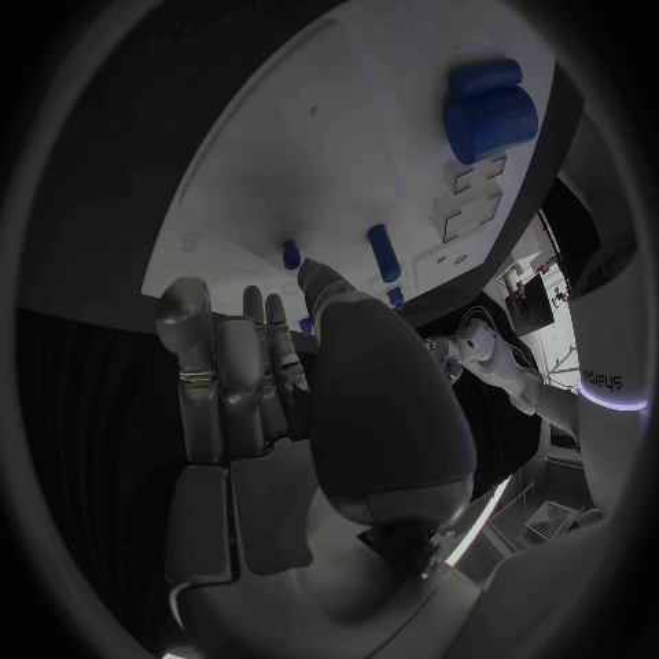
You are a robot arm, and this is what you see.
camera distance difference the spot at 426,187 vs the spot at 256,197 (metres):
0.036
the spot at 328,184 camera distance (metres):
0.096
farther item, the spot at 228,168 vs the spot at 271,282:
spot at 271,282
